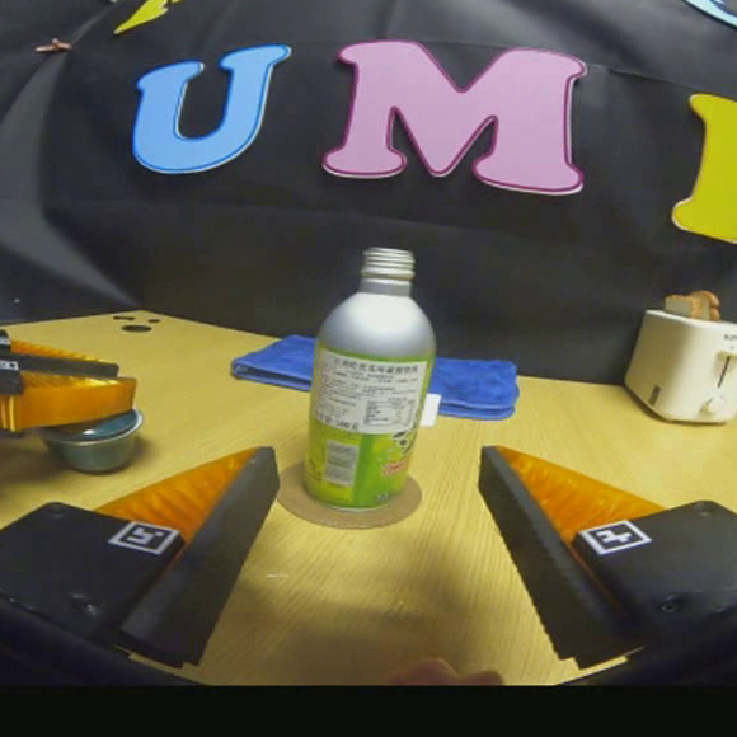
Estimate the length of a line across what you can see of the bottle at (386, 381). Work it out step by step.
Actual span ≈ 6.1 cm
Endpoints: (312, 372), (427, 386)
Apparent span = √((427 − 312)² + (386 − 372)²) = 116 px
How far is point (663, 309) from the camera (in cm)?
48.2
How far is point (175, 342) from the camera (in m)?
0.514
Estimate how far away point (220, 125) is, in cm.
47.9
